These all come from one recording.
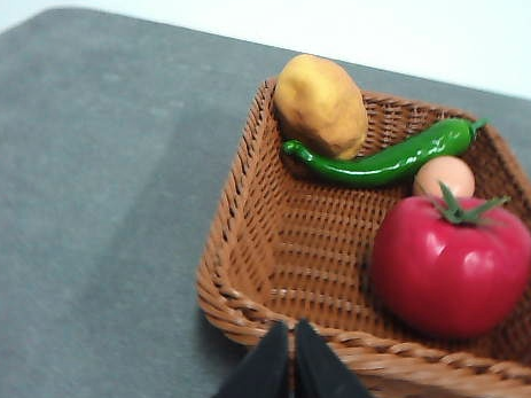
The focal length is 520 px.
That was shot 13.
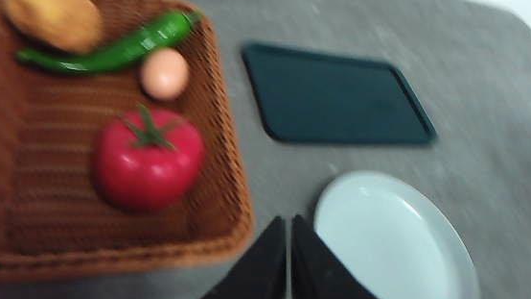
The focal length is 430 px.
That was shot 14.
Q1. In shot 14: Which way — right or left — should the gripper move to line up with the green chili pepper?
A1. Left

